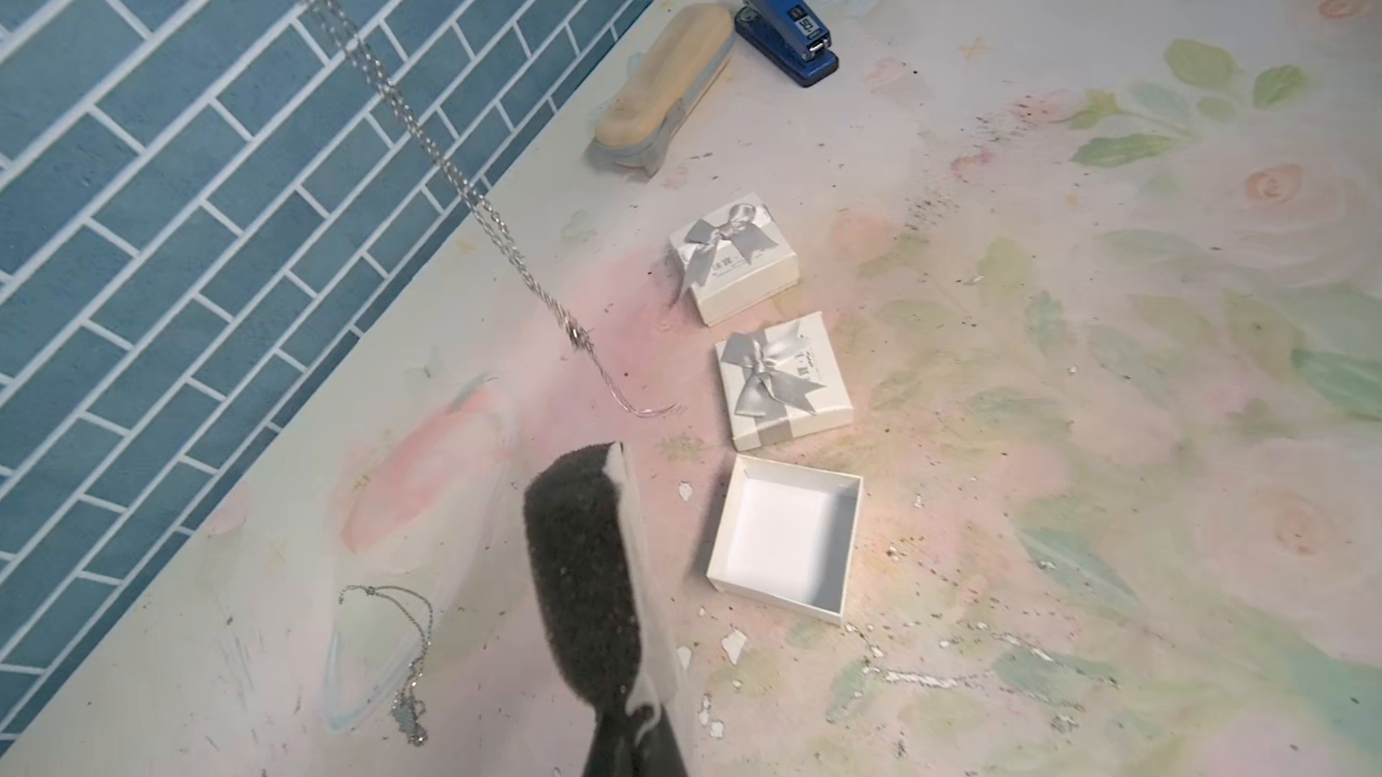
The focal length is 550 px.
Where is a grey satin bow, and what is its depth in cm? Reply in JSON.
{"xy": [772, 390], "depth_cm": 34.4}
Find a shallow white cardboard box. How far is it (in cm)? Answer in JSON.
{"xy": [739, 286], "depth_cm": 38.8}
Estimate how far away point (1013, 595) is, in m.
0.273
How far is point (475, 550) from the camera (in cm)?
39.4
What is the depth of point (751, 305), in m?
0.409
